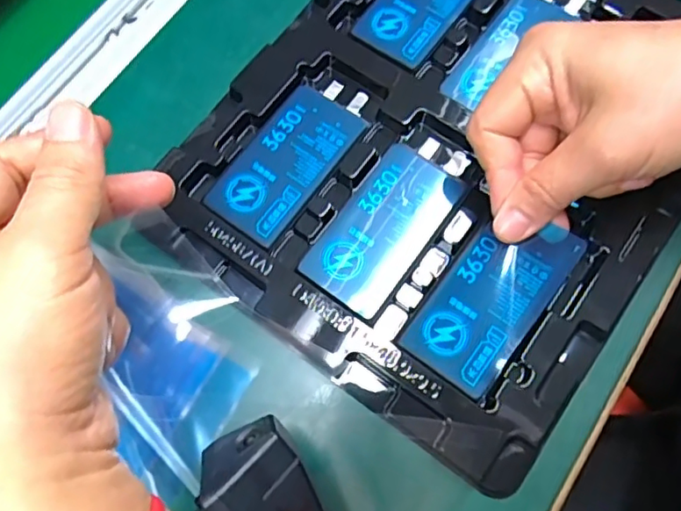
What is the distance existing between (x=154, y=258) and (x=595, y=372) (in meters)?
0.209

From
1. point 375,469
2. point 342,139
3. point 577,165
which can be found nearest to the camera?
point 577,165

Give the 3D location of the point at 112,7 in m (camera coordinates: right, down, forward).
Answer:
(-0.136, -0.148, 0.341)

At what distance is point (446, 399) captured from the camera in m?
0.252

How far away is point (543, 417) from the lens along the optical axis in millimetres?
249

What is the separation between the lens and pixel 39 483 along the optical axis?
0.141 meters

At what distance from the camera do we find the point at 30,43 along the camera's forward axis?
1.699 feet

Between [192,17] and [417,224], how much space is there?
0.177 metres

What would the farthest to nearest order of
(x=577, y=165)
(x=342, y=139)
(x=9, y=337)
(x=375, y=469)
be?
1. (x=342, y=139)
2. (x=375, y=469)
3. (x=577, y=165)
4. (x=9, y=337)

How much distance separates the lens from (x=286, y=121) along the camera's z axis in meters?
0.298

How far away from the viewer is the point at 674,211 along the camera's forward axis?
280 millimetres

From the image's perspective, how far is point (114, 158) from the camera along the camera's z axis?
0.993 feet

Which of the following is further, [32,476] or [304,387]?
[304,387]

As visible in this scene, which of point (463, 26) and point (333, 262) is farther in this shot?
point (463, 26)

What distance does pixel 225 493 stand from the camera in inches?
6.57

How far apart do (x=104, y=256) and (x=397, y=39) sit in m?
0.189

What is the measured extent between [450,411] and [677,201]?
146mm

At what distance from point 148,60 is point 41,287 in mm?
211

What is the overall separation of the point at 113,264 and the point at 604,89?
222 mm

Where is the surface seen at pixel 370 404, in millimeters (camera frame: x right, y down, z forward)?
(13, 66, 259)

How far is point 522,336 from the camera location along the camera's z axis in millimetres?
261

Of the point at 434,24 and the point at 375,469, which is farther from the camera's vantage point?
the point at 434,24

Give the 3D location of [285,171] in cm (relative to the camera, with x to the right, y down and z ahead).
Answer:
(-2.7, -4.2, 28.9)
